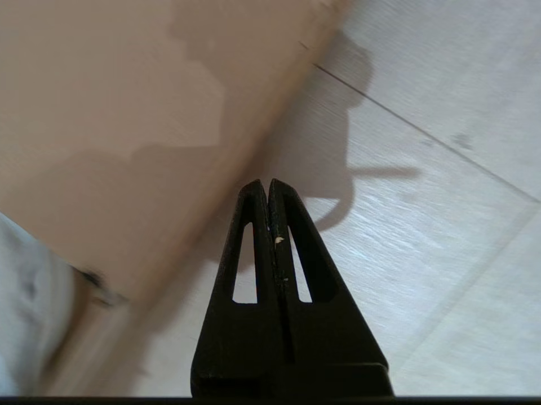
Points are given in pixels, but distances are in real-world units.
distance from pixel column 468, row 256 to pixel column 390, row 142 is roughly 0.069m
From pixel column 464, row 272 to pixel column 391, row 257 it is 0.035m.
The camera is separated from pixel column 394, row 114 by 0.176m.
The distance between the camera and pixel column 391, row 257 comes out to 0.195m.
